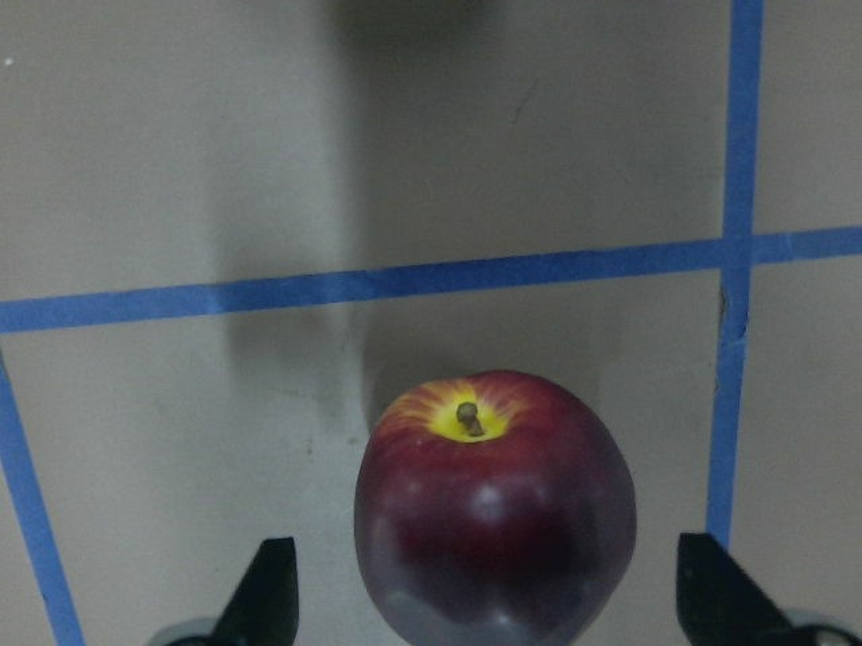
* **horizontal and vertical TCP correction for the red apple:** Right 0.3 centimeters / up 1.2 centimeters.
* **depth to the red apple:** 15.5 centimeters.
